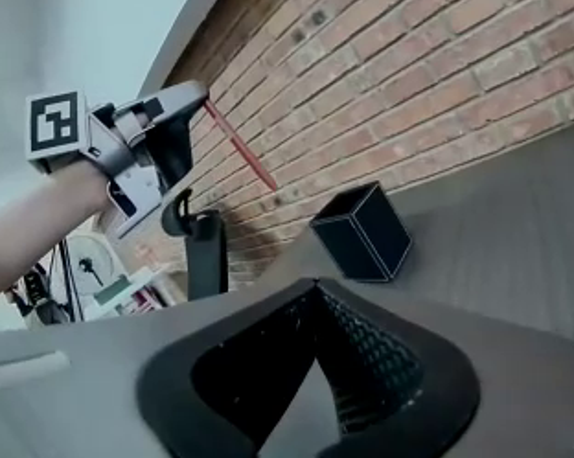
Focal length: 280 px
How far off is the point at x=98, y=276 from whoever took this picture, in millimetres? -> 3332 millimeters
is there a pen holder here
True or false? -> True
